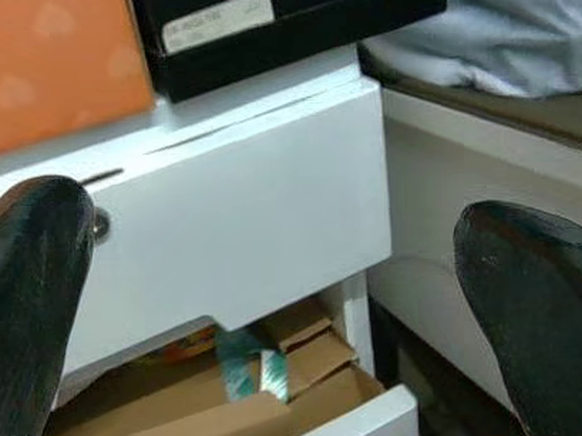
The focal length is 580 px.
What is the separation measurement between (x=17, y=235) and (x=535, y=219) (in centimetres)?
7.2

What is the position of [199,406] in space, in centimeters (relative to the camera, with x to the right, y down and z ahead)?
(-8.2, 16.7, 51.7)

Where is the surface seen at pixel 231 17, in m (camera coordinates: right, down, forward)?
(-0.034, -0.115, 0.325)

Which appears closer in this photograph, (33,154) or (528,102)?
(33,154)

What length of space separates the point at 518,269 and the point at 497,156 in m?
0.30

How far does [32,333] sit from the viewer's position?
0.07 metres

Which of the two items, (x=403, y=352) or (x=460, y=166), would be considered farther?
(x=403, y=352)

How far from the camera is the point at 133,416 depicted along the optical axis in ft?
1.67

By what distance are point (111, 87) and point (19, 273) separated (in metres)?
0.27

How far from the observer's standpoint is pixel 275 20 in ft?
1.11

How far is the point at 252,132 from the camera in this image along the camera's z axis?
0.36 metres

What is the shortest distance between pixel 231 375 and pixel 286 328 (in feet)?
0.22

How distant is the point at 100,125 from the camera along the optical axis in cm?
33.2

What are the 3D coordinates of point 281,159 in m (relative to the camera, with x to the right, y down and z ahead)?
(-0.007, -0.038, 0.379)

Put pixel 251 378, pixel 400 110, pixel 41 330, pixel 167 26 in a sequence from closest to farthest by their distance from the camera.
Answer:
pixel 41 330 < pixel 167 26 < pixel 400 110 < pixel 251 378

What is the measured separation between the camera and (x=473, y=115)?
384 mm

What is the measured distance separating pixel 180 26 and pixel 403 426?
1.339ft

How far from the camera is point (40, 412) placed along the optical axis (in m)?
0.08

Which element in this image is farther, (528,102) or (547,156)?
(528,102)

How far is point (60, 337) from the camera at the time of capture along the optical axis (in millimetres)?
86

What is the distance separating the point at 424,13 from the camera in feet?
1.25

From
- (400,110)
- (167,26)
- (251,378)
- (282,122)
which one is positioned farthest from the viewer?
(251,378)

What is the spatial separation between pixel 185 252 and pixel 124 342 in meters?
0.07
